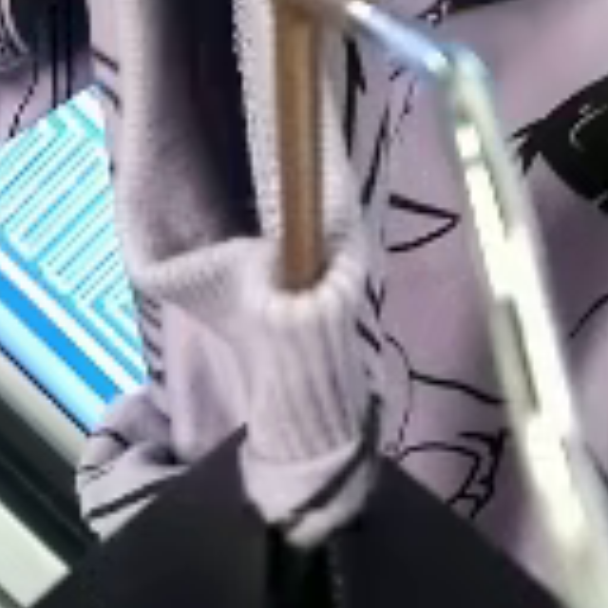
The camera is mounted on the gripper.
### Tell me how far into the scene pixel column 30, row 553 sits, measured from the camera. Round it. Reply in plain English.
Around 43 centimeters.

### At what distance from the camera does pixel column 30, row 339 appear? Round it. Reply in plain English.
The depth is 41 centimeters.

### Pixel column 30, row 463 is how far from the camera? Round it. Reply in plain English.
It's 42 centimeters away.

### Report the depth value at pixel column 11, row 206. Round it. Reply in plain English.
Pixel column 11, row 206 sits about 40 centimeters away.

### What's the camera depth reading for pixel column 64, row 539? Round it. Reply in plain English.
Around 43 centimeters.

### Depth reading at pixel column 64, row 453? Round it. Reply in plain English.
The depth is 42 centimeters.

